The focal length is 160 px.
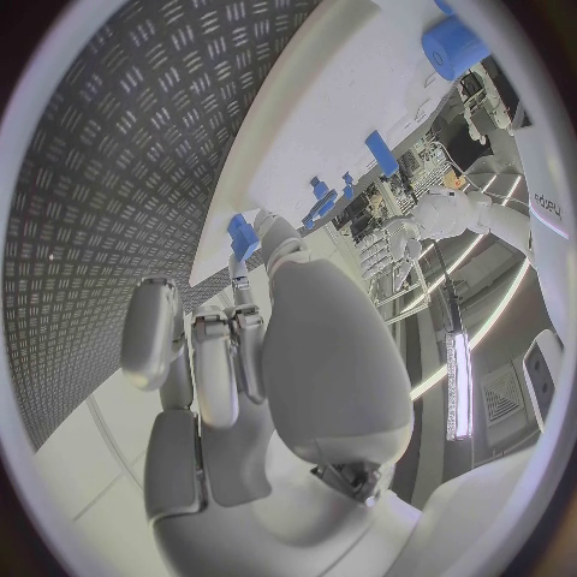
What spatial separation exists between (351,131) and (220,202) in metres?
0.105

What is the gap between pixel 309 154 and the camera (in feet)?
0.312

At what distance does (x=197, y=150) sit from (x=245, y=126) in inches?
0.99

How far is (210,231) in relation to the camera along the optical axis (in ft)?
0.378

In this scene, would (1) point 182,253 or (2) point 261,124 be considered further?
(1) point 182,253

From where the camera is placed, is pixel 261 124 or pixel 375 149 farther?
pixel 375 149

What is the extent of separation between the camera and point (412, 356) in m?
2.044

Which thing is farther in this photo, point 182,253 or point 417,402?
point 417,402

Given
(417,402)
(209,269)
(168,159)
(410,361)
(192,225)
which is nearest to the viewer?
(168,159)

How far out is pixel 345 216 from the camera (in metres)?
1.949

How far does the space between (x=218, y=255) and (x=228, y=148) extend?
0.342 ft

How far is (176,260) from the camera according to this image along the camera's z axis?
11.9 centimetres

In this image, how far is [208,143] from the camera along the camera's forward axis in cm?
6.1

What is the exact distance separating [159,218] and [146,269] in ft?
0.141

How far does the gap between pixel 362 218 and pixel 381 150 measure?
6.572 ft

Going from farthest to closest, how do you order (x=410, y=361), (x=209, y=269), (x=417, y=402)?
1. (x=410, y=361)
2. (x=417, y=402)
3. (x=209, y=269)

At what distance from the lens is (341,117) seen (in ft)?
0.239

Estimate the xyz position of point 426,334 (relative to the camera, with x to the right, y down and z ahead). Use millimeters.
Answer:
(2417, 617, 2079)

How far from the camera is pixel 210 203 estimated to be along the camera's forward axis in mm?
96

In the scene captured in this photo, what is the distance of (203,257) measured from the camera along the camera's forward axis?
0.143m

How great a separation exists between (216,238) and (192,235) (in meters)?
0.024

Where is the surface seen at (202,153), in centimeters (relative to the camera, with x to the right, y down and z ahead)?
(-4.0, -5.4, 6.3)

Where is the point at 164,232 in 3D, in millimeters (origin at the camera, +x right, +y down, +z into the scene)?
(-76, -29, 84)
